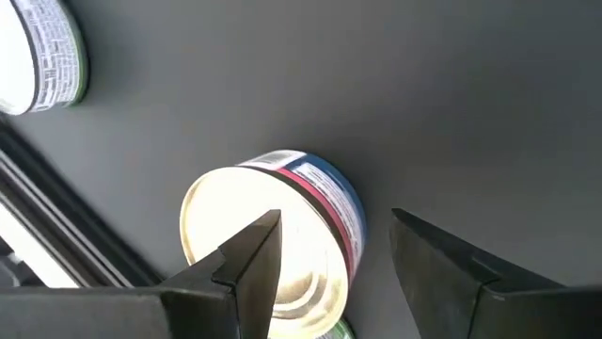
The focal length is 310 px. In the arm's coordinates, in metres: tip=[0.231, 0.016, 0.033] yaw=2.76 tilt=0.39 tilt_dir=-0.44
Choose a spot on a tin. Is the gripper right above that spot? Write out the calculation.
Tin: at (287, 180)
Going straight down, the gripper lands at: (340, 212)
Gap right in the image ≈ -0.020 m
Gap up in the image ≈ 0.012 m
Image right, in the arm's axes = (cos(yaw), sin(yaw)) = (cos(2.76), sin(2.76)) = (-0.928, 0.372)
Image up, in the arm's axes = (-sin(yaw), cos(yaw)) = (-0.372, -0.928)
Move = gap right · image right + gap up · image up = -0.020 · (-0.928, 0.372) + 0.012 · (-0.372, -0.928) = (0.014, -0.019) m
New position = tip + move = (0.231, 0.016) + (0.014, -0.019) = (0.245, -0.003) m
Distance to move = √(0.014² + (-0.019)²) = 0.024 m
Lined up (within 0.02 m)? 0.024 ≥ 0.02, so no
